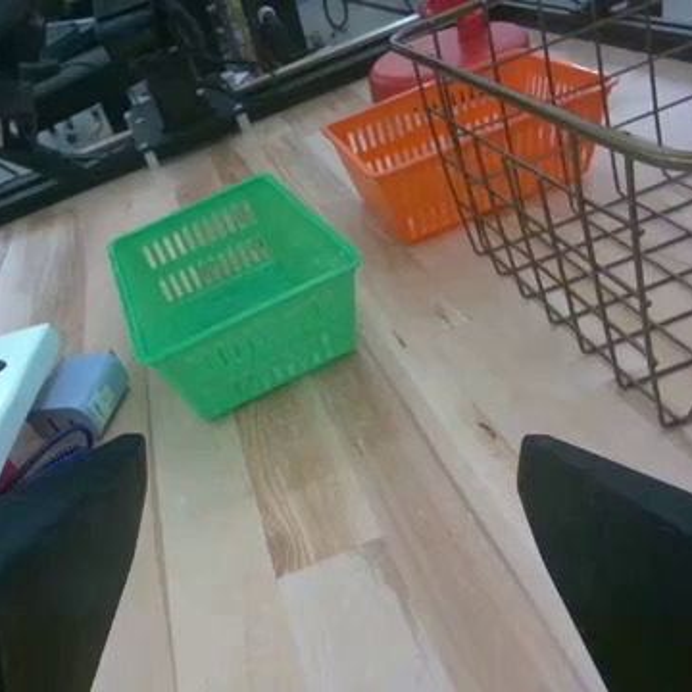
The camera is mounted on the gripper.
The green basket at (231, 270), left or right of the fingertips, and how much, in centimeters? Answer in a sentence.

The lateral shift required before the jaws line up with the green basket at (231, 270) is 4.1 centimeters to the left.

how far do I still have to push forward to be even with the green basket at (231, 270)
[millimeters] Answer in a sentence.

Looking down the gripper's axis, the fingertips are behind the green basket at (231, 270) by 313 millimeters.

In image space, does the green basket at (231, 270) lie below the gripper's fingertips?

No.

